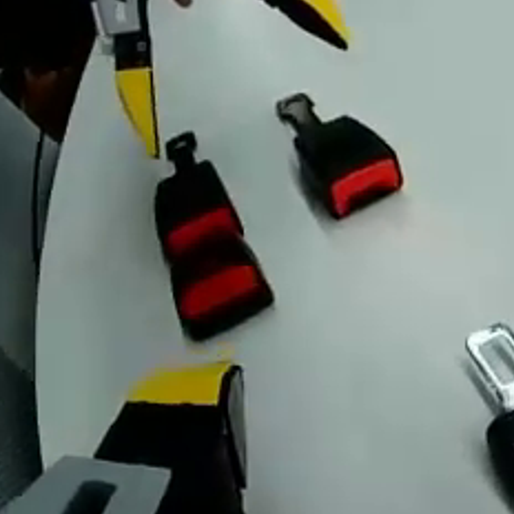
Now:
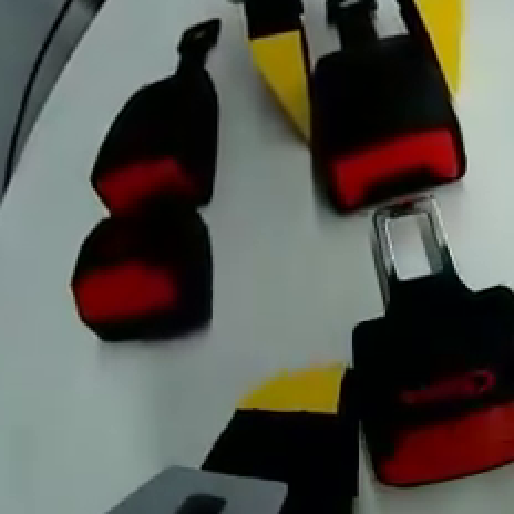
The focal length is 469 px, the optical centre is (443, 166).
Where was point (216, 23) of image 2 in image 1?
[189, 134]
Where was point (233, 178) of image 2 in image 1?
[250, 218]
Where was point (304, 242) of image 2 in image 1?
[318, 244]
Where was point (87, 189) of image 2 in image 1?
[127, 260]
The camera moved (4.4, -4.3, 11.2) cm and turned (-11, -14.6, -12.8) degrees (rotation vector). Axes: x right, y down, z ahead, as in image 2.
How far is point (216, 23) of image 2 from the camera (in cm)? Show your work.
Match in image 1: (189, 134)
Lens distortion: too large to triangulate
Estimated depth ≈ 27.0 cm
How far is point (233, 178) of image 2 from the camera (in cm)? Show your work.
Match in image 1: (250, 218)
Lens distortion: too large to triangulate
Estimated depth ≈ 18.7 cm
